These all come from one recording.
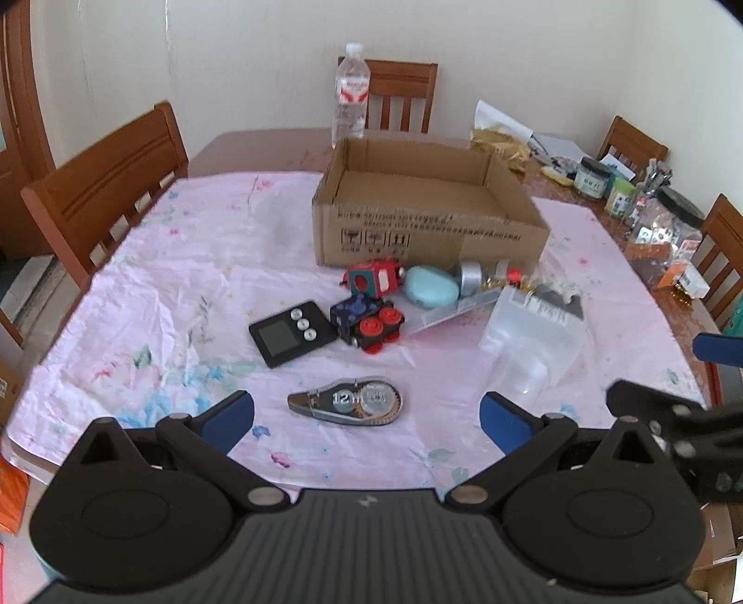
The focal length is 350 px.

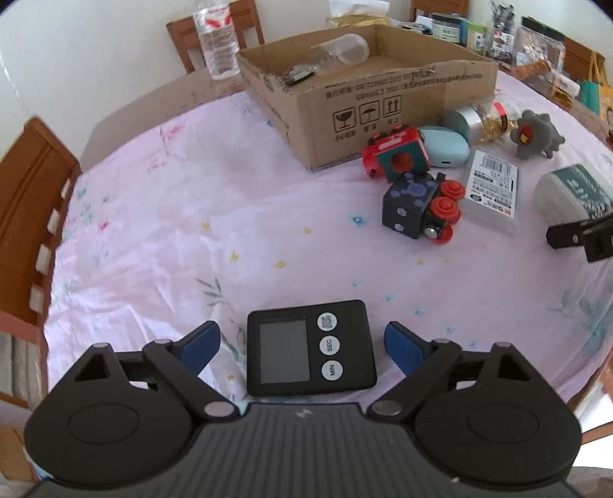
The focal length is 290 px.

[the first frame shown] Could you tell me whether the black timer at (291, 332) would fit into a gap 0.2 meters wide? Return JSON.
{"estimate": true}

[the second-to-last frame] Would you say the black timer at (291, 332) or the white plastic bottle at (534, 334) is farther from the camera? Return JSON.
{"estimate": "black timer"}

